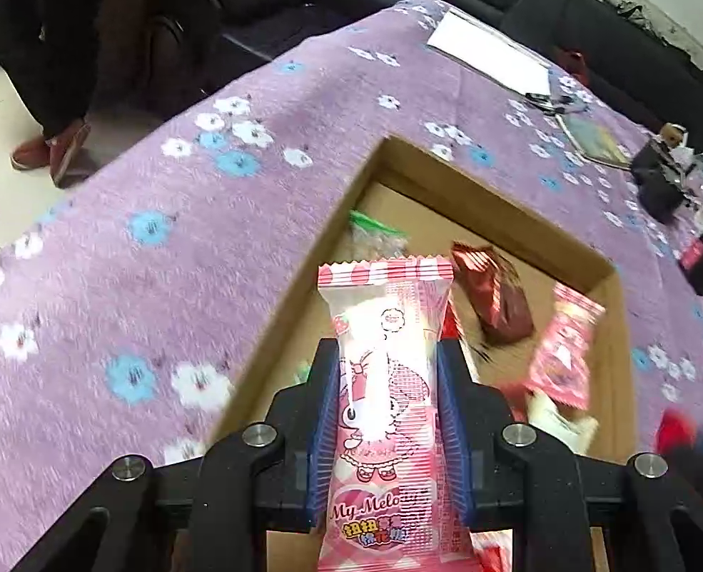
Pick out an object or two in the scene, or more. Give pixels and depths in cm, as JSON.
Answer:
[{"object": "pink packet", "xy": [563, 353], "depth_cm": 24.6}, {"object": "dark red packet", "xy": [492, 293], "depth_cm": 24.3}, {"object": "white sheet", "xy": [492, 51], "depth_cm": 54.1}, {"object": "purple flowered cloth", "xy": [74, 283], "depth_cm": 17.9}]

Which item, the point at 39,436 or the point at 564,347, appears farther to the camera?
the point at 564,347

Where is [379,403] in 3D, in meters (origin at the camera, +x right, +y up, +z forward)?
(0.007, -0.030, 0.111)

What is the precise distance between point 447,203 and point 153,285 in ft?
0.646

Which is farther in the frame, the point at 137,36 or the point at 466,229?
the point at 137,36

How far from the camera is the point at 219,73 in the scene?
1.088 meters

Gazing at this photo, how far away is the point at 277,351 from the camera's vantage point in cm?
19.6

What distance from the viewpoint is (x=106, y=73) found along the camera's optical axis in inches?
42.38

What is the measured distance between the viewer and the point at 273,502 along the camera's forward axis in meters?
0.072

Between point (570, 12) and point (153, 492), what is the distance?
160.4 cm

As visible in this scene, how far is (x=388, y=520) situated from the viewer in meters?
0.094

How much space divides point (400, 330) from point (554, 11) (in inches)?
59.22

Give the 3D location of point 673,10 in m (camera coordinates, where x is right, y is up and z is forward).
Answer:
(1.224, 1.026, 1.093)

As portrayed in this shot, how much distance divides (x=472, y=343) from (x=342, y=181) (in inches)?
5.29

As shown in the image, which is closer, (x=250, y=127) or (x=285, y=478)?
(x=285, y=478)

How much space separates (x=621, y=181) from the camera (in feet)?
1.549

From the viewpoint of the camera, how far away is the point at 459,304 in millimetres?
257

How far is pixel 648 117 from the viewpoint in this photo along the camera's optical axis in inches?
48.49
